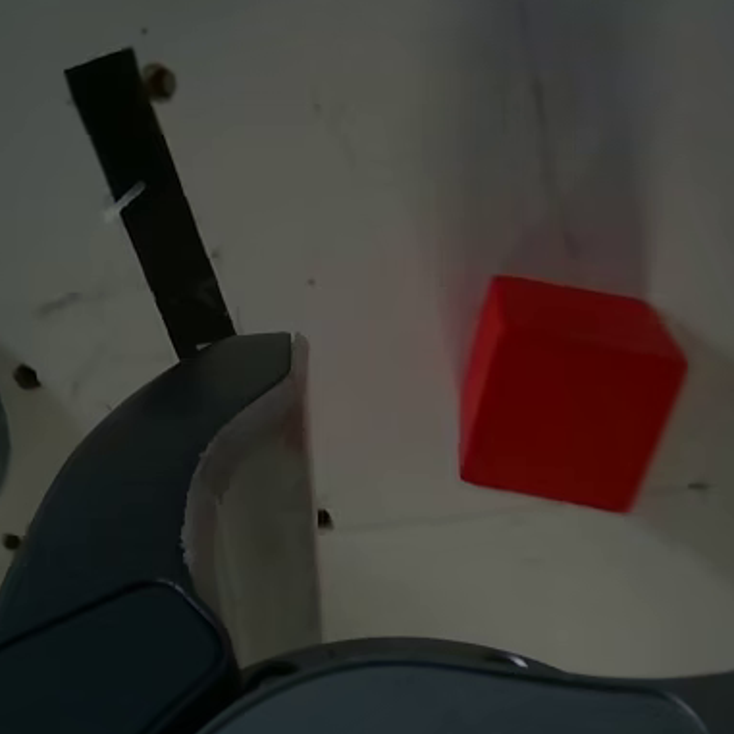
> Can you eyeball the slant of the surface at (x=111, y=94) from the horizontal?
0 degrees
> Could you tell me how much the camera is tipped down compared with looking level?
65 degrees
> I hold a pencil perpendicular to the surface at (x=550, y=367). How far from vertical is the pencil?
3 degrees
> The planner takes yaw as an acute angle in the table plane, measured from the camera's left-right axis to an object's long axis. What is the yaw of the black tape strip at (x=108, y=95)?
74 degrees
